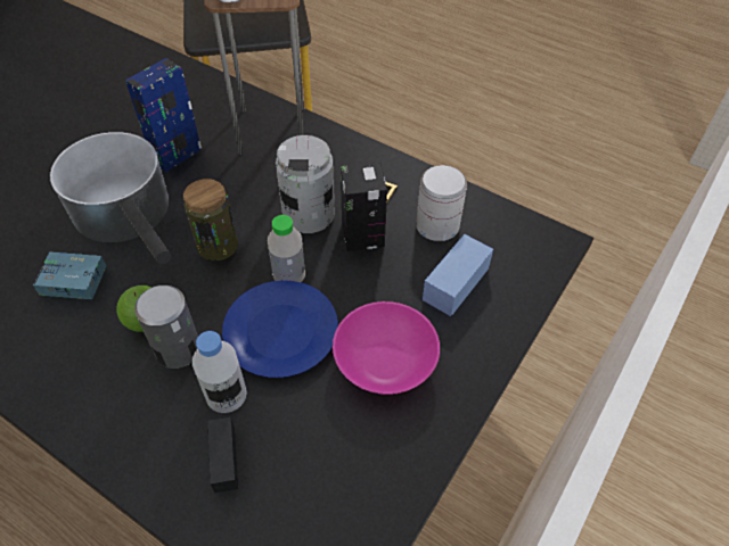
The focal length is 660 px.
In the depth comparison of the spot at pixel (54, 477) and the bowl at (386, 347), the closer one is the bowl at (386, 347).
From where the picture was taken, the box at (165, 113) is about 1.134 metres away.
From where the picture was taken, the jar at (306, 182) is about 1.023 metres away.
The block at (457, 274) lies at roughly 1.008 metres from the camera.
The depth offset of the spot at pixel (517, 114) relative to the spot at pixel (6, 328) is 1.763 metres.
The camera sees the spot at pixel (354, 340) at a depth of 0.979 metres.
Comparing the spot at pixel (355, 380) with the spot at pixel (199, 93), the nearer to the camera is the spot at pixel (355, 380).
